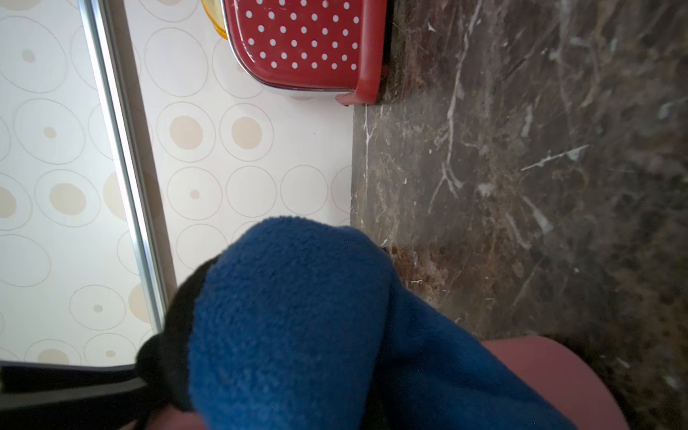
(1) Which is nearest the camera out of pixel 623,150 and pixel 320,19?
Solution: pixel 623,150
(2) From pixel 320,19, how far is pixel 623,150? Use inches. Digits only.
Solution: 11.6
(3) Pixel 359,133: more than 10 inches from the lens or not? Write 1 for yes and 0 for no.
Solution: 1
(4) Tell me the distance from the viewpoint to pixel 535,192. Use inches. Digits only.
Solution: 6.0
